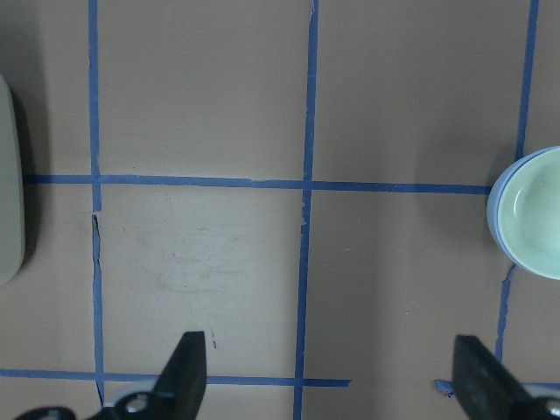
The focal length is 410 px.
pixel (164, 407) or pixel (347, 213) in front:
Pixel (164, 407).
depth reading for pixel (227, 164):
462 millimetres.
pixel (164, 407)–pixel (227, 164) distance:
371 millimetres.
